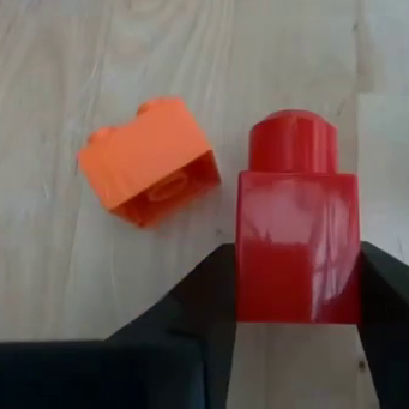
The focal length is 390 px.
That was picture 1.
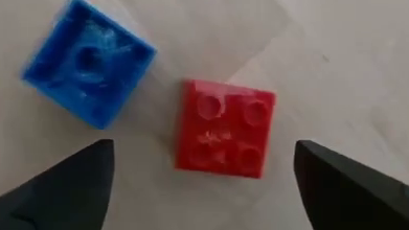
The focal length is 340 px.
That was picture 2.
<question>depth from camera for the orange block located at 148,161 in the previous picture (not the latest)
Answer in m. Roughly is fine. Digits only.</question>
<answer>0.10</answer>
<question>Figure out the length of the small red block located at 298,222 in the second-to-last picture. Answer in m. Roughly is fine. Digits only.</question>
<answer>0.05</answer>
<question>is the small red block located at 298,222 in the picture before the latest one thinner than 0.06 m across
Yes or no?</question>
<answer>yes</answer>
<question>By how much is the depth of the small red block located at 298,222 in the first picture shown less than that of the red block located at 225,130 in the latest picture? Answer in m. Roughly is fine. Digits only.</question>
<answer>0.02</answer>
